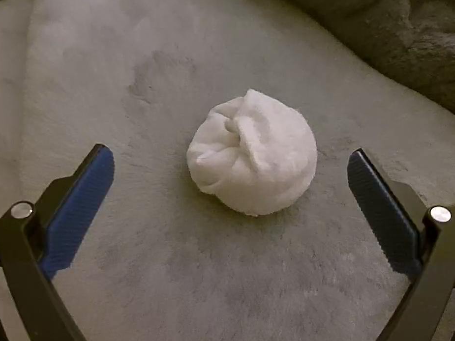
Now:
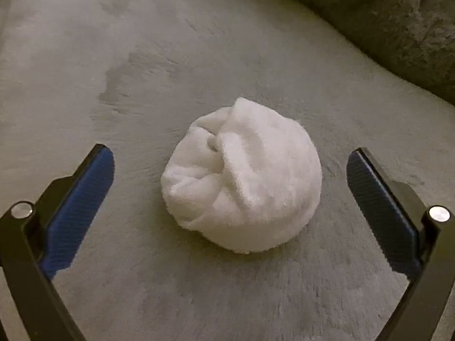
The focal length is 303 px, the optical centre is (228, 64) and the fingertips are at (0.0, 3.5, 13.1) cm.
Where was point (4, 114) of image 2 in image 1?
[39, 104]
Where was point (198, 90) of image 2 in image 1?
[213, 84]
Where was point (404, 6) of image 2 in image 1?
[394, 15]
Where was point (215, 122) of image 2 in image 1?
[230, 109]
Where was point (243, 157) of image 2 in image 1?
[254, 134]
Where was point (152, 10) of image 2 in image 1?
[169, 14]
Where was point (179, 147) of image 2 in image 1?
[200, 129]
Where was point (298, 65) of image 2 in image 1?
[298, 66]
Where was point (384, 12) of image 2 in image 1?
[376, 20]
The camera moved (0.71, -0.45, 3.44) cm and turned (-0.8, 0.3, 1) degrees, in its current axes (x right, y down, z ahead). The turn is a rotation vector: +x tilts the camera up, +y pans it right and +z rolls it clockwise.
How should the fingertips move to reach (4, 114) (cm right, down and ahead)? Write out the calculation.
Match in image 1: (39, 104)
Lens distortion: too large to triangulate
Estimated depth ~ 16.0 cm
Right of the camera ~ -15.1 cm
Down from the camera ~ 3.4 cm
Offset = (right, down, depth) - fingertips = (-15.1, 3.4, 16.0) - (0.0, 3.5, 13.1) = (-15.1, -0.1, 2.9) cm
Between the fingers? no
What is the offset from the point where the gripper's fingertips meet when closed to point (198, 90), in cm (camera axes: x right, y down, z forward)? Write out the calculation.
Match in image 1: (213, 84)
Lens distortion: small
Without the rotation = (213, 84) rotated by (0.8, -0.3, -1) degrees = (212, 80)
Shift in x = 212 - 198 = 14 px
Pixels from centre = 212 - 228 = -16 px
Depth = (focal length * move right - pixels from centre * move ahead) / shift = (303 * 0.71 - (-16) * 3.44) / 14 = (215.13 - (-55.04)) / 14 = 270.17 / 14 = 19.3 cm
Right of the camera = (x - centre x) * depth / focal length = (198 - 228) * 19.3 / 303 = -1.9 cm
Down from the camera = (y - centre y) * depth / focal length = (90 - 64) * 19.3 / 303 = 1.7 cm
Offset = (right, down, depth) - fingertips = (-1.9, 1.7, 19.3) - (0.0, 3.5, 13.1) = (-1.9, -1.8, 6.2) cm
Between the fingers? no
